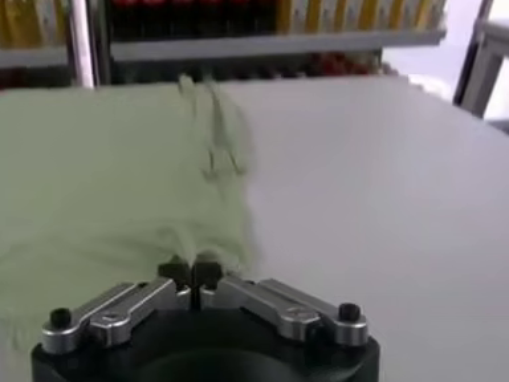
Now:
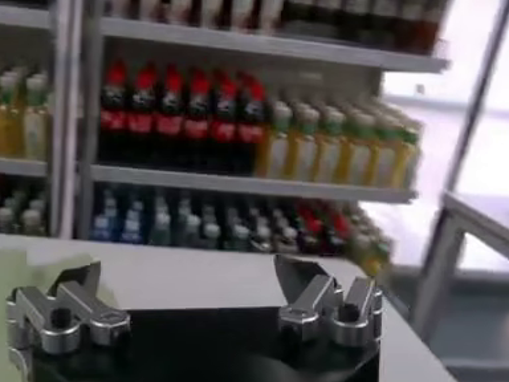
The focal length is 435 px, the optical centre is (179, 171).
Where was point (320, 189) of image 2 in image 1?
[345, 39]
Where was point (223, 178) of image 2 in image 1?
[245, 40]
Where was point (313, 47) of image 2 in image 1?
out of view
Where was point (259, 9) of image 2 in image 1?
out of view
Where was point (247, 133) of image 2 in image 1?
out of view
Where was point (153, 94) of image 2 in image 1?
out of view
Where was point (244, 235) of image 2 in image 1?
hidden
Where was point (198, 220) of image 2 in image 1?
hidden
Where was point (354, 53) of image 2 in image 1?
out of view
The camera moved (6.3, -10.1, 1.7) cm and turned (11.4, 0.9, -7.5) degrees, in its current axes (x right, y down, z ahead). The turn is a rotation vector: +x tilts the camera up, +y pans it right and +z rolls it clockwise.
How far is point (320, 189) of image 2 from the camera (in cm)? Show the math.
Match in image 1: (345, 39)
Lens distortion: small
Corrected for the turn = (345, 39) rotated by (-11.4, -0.9, 7.5) degrees = (341, 151)
Parallax in y = 151 - 189 = -38 px
Pixels from centre = 151 - 171 = -20 px
Depth = (focal length × move down - pixels from centre × move ahead) / parallax = (435 × (-10.1) - (-20) × 1.7) / (-38) = (-4393.5 - (-34)) / (-38) = -4359.5 / (-38) = 114.7 cm
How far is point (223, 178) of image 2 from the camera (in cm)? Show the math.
Match in image 1: (245, 40)
Lens distortion: small
Corrected for the turn = (245, 40) rotated by (-11.4, -0.9, 7.5) degrees = (246, 139)
Parallax in y = 139 - 178 = -39 px
Pixels from centre = 139 - 171 = -32 px
Depth = (focal length × move down - pixels from centre × move ahead) / parallax = (435 × (-10.1) - (-32) × 1.7) / (-39) = (-4393.5 - (-54.4)) / (-39) = -4339.1 / (-39) = 111.3 cm
